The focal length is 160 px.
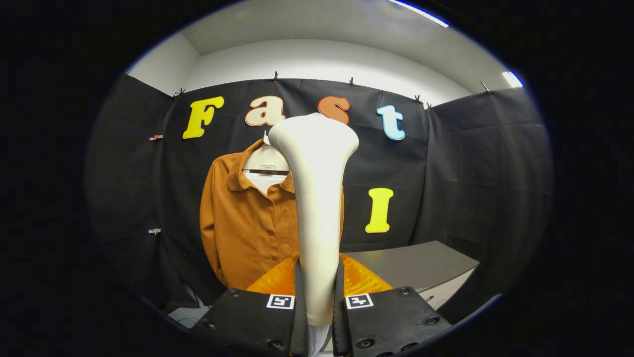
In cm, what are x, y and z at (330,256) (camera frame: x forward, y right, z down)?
(10.6, 0.7, 5.8)

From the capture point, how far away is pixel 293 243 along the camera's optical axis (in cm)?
40.5

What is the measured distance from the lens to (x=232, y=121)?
75.7cm

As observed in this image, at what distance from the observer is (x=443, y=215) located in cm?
78.1

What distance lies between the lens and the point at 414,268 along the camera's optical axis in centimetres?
37.8

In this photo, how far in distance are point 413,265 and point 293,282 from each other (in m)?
0.50

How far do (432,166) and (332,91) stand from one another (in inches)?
32.97

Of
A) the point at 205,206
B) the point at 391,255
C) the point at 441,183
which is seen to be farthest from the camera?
the point at 441,183

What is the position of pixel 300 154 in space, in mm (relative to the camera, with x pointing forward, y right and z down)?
(113, -15, -25)

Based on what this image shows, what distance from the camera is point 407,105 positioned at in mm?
885

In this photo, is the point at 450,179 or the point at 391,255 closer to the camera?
the point at 391,255

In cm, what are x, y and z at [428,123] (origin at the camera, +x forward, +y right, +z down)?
(89.9, 76.7, -50.6)

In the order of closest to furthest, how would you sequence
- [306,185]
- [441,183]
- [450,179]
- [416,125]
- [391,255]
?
[306,185]
[391,255]
[450,179]
[441,183]
[416,125]

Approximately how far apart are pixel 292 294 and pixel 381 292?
5.1 cm

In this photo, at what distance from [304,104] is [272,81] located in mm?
317

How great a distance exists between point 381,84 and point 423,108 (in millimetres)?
373

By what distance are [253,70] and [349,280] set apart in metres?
1.34

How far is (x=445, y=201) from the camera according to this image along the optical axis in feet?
2.55

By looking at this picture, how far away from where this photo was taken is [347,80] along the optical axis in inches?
34.14

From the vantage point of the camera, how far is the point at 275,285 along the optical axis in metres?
0.08

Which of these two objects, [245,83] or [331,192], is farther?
[245,83]

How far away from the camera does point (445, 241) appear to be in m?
0.72

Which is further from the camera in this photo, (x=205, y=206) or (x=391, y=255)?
(x=391, y=255)
